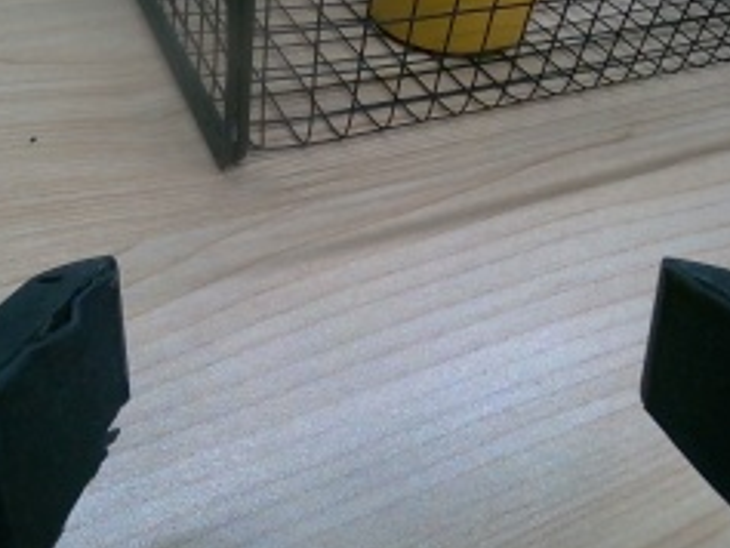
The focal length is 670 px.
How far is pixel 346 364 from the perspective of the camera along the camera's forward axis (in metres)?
0.14

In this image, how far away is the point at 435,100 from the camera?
0.708ft

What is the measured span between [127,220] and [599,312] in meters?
0.12

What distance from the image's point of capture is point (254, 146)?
0.615 ft

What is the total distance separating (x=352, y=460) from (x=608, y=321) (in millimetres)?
73

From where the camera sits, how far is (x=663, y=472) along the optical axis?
0.456 ft

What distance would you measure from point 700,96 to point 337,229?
0.15 m

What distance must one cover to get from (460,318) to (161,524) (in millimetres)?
79

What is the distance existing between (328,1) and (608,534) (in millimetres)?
202

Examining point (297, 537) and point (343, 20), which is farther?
point (343, 20)

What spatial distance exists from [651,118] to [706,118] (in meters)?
0.02

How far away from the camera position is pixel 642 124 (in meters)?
0.22

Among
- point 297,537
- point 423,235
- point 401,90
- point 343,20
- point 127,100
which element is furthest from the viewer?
point 343,20

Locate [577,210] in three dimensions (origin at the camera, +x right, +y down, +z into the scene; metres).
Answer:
(0.058, -0.018, 0.189)

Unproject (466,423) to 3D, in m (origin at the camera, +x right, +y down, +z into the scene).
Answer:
(0.020, 0.030, 0.139)

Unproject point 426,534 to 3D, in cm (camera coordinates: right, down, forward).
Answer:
(1.1, 4.7, 12.3)

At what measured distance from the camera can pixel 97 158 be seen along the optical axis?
0.18 meters

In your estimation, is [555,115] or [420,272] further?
[555,115]

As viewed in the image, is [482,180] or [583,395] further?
[482,180]

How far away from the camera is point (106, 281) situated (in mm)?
85

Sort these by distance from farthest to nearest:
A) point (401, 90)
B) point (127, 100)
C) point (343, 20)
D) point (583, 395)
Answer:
point (343, 20) → point (401, 90) → point (127, 100) → point (583, 395)

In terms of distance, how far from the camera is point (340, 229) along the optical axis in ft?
0.56

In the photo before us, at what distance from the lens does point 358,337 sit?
0.491 ft
